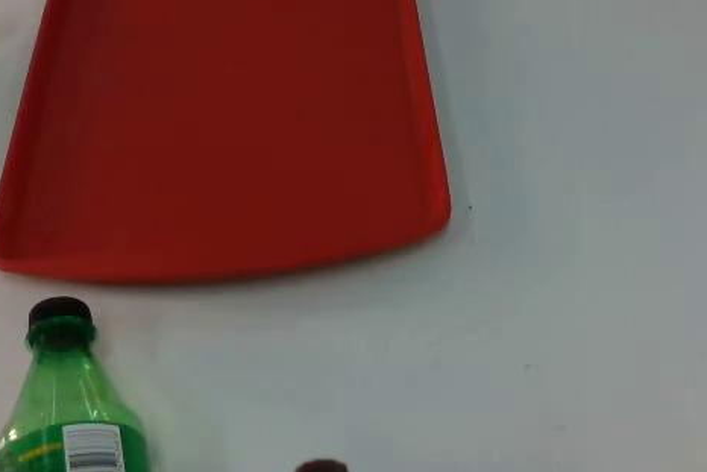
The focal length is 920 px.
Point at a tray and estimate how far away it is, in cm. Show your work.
Pixel: (219, 78)
Edge pixels: (20, 108), (425, 58)
Size in the image = √((425 - 20)² + (108 - 58)²) = 408 px
Physical size ≈ 26.0 cm
Distance from the camera = focal length · physical size / size in the image = 920 · 26.0 / 408 = 58.6 cm
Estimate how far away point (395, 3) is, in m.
0.66
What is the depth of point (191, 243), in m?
0.52
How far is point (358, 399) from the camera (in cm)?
45.2
